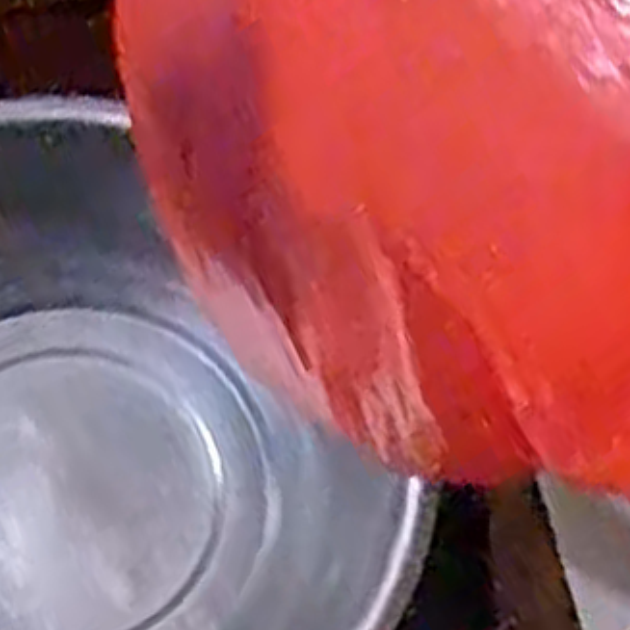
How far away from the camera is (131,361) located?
734 mm

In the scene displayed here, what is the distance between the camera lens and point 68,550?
67.6 centimetres

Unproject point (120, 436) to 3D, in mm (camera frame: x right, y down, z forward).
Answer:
(-99, 62, 698)

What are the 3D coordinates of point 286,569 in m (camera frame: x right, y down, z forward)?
(-0.014, 0.129, 0.694)

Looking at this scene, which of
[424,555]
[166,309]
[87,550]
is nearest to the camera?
[424,555]

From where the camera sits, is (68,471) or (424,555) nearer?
(424,555)

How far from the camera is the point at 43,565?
67.3 centimetres

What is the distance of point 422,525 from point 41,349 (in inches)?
9.63

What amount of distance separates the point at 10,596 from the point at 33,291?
6.48 inches

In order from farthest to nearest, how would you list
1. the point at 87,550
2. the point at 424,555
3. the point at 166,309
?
1. the point at 166,309
2. the point at 87,550
3. the point at 424,555

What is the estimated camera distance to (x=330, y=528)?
69.5 centimetres

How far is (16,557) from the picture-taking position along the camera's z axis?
67.0 centimetres

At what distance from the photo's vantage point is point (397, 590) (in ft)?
1.960

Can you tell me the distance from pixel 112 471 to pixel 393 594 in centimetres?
16.9

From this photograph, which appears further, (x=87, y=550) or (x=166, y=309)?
(x=166, y=309)

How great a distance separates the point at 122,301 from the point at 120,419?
0.249 feet

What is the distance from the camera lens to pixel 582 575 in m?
0.550

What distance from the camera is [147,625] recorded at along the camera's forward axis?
68.5 cm

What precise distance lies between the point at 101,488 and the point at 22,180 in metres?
0.165

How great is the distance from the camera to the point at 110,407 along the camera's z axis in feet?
2.329

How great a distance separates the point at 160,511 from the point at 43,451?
0.223 ft

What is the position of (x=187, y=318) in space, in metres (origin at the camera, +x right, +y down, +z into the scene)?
(-0.070, 0.002, 0.758)
